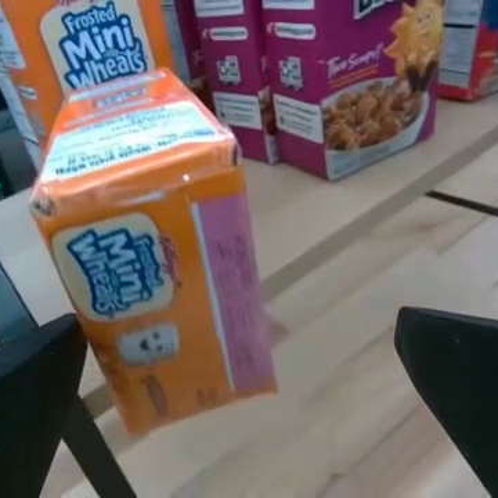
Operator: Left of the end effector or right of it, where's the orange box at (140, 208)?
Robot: Left.
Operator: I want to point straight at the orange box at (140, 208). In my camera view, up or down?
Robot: Up.
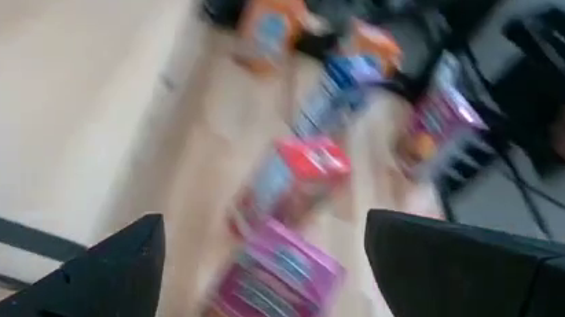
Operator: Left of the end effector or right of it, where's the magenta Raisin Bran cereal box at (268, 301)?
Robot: Right.
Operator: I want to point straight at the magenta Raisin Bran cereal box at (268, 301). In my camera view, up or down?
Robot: Down.
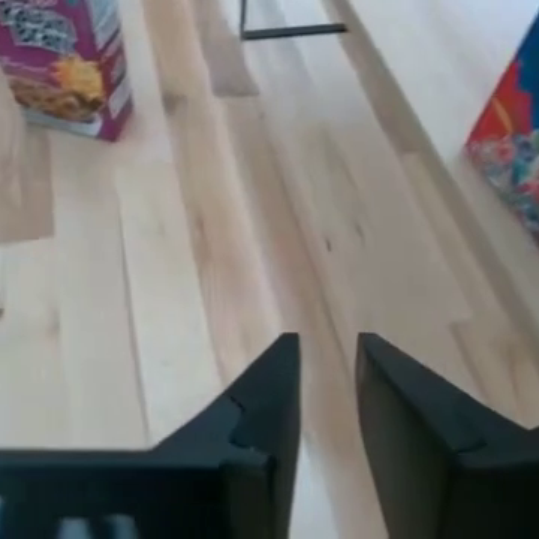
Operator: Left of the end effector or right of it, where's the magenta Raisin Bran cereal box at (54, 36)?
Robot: Left.
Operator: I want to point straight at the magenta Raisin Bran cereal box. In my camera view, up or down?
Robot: Up.
